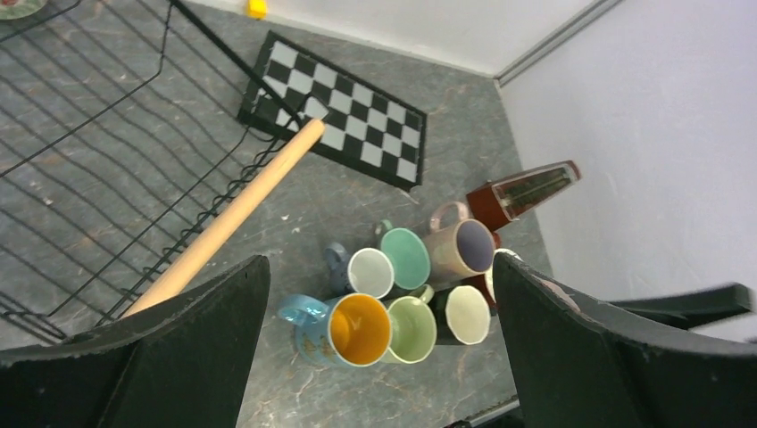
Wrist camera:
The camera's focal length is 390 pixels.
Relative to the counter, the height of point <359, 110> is 38 millimetres.
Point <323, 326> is 105 millimetres above the counter.
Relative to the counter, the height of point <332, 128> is 38 millimetres.
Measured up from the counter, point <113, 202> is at 0 millimetres.
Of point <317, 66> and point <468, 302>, point <468, 302> is higher.
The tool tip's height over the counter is 400 millimetres.
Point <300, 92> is 38 millimetres above the counter.
